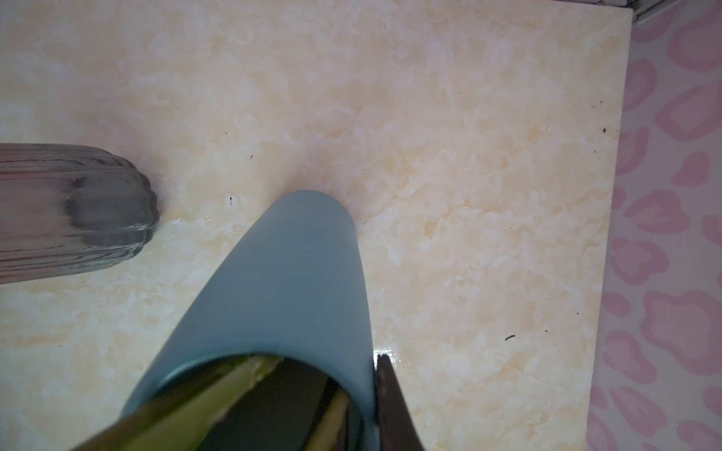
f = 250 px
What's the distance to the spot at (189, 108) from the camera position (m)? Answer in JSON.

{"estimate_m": 0.254}

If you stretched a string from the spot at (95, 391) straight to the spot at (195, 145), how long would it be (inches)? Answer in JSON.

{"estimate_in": 10.7}

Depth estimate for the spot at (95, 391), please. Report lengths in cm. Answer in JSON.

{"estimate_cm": 27.0}

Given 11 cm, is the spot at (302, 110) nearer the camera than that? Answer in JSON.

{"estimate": false}

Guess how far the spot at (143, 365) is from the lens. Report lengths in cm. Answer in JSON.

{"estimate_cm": 27.3}

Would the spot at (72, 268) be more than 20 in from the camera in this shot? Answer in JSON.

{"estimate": false}

